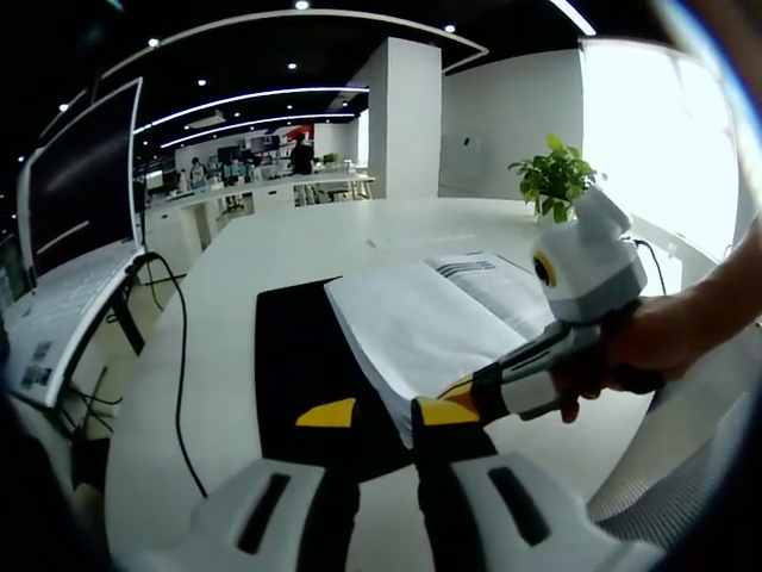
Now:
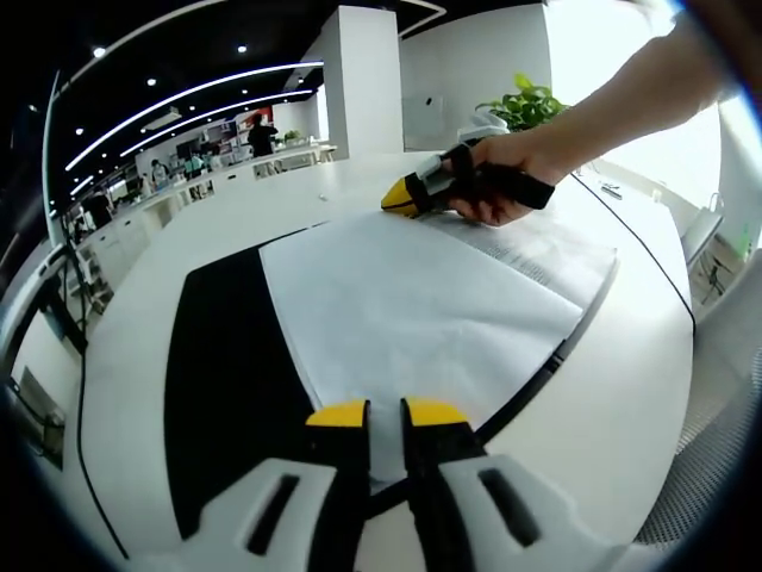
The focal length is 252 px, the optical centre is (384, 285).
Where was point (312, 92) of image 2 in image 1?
[354, 116]
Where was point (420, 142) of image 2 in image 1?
[454, 180]
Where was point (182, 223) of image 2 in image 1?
[233, 237]
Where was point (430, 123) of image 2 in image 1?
[466, 164]
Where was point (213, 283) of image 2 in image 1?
[286, 307]
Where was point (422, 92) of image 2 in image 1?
[460, 131]
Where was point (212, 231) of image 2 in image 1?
[271, 256]
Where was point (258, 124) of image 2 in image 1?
[301, 143]
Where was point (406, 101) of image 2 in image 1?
[445, 139]
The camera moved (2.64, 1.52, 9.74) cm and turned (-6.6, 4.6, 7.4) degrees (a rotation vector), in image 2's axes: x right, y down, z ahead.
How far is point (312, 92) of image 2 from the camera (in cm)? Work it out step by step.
Same point in image 1: (354, 116)
Lens distortion: too large to triangulate
Estimated depth ≈ 501.3 cm
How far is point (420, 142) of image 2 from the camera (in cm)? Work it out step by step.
Same point in image 1: (454, 180)
Lens distortion: too large to triangulate
Estimated depth ≈ 313.3 cm
